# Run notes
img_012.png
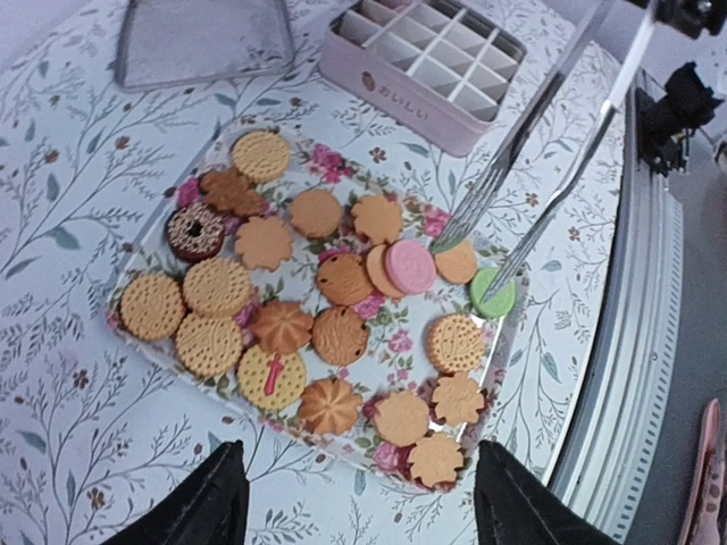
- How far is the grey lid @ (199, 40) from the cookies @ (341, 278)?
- around 29.6 cm
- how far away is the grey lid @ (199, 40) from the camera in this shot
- around 33.5 cm
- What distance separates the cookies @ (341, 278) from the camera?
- around 28.5 cm
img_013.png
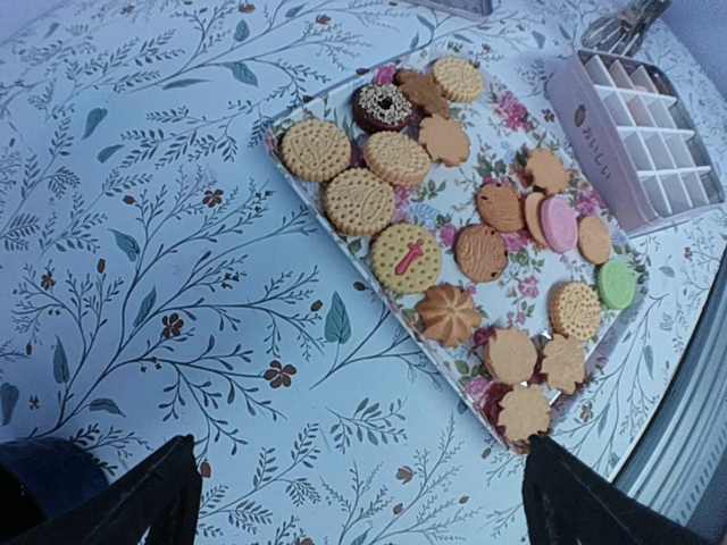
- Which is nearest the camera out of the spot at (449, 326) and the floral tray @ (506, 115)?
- the spot at (449, 326)
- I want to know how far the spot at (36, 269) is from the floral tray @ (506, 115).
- around 39.9 cm
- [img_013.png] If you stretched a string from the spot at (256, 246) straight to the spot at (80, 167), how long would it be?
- around 16.0 cm
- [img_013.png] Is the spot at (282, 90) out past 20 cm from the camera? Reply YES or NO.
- YES
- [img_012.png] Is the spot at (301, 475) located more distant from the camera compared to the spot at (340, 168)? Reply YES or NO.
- NO
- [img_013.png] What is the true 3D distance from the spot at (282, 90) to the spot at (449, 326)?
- around 21.8 cm
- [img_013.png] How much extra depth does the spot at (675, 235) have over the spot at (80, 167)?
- around 9.1 cm
